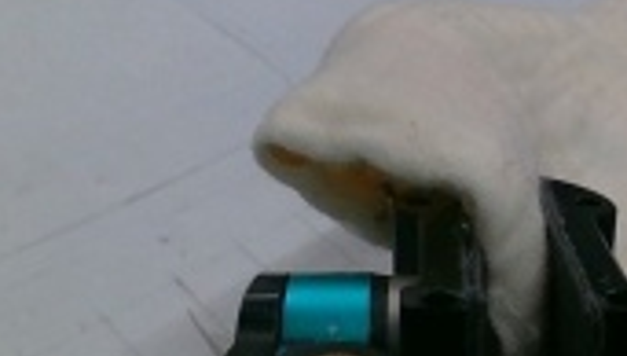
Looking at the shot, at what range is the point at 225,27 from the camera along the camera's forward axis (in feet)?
1.00

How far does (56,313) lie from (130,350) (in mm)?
21

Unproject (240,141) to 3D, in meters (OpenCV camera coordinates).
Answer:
(-0.022, -0.011, 0.252)

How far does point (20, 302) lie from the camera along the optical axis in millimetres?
198

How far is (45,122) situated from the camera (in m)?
0.25

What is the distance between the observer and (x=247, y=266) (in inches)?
8.29

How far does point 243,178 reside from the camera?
23.8 centimetres

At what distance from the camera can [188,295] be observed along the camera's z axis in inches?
7.96

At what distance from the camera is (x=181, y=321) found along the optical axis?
196mm

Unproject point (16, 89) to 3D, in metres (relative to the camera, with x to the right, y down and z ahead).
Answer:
(-0.092, -0.027, 0.264)

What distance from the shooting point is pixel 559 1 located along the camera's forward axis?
0.34 meters

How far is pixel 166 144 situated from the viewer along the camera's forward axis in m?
0.25

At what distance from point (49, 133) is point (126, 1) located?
0.08 meters

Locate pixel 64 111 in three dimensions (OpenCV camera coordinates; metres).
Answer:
(-0.075, -0.020, 0.257)
